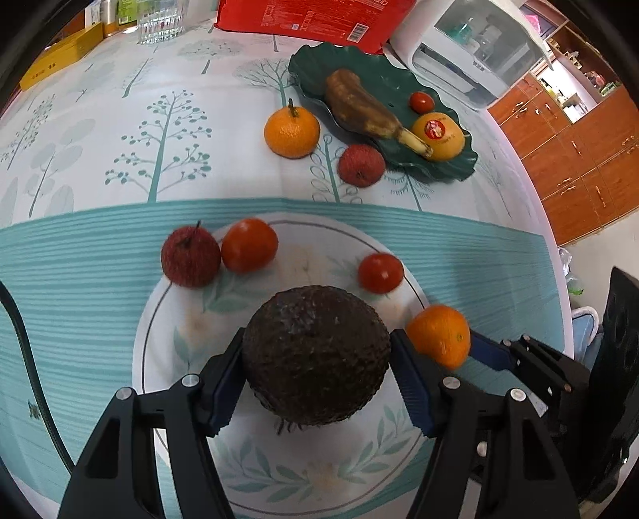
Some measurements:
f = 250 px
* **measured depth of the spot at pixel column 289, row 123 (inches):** 5.5
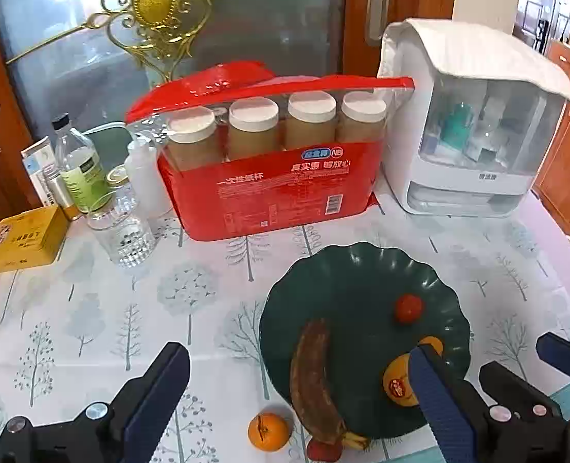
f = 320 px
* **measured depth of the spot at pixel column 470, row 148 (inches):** 15.7
